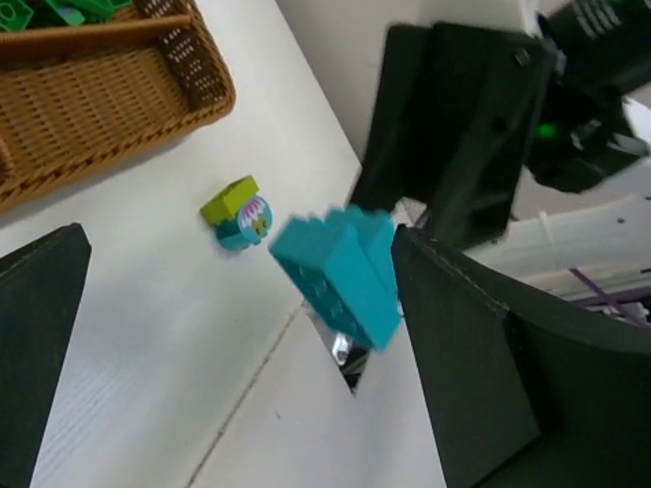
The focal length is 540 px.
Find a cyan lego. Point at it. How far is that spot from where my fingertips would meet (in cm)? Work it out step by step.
Where the fingertips would meet: pixel (237, 237), depth ≈ 14.9 cm
Cyan lego: pixel (339, 274), depth ≈ 20.5 cm
Forward = object depth - fingertip depth = 20.5 - 14.9 = 5.6 cm
Right of the fingertips ≈ 3.6 cm
Down from the fingertips ≈ 2.1 cm
Total distance = sqrt(forward^2 + right^2 + down^2) = sqrt(5.6^2 + 3.6^2 + 2.1^2) = 7.0 cm
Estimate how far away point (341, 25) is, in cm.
86.9
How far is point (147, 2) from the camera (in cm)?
54.8
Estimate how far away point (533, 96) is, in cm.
24.7
